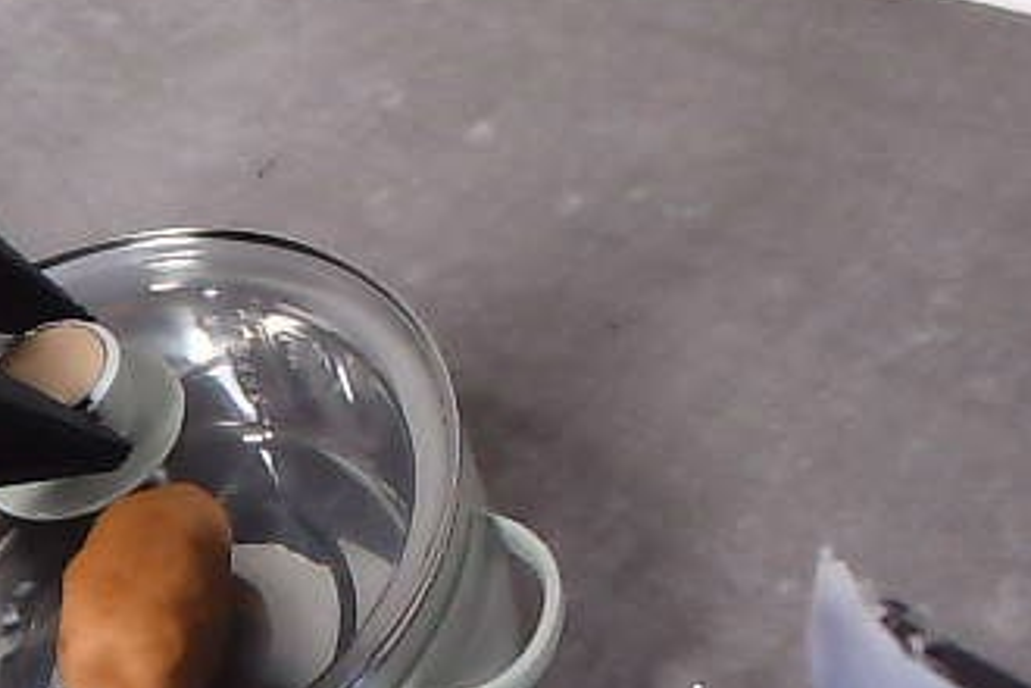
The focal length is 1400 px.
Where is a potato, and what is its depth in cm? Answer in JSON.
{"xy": [148, 605], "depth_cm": 46.7}
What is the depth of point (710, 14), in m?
0.79
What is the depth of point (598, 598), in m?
0.55
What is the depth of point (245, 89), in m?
0.84
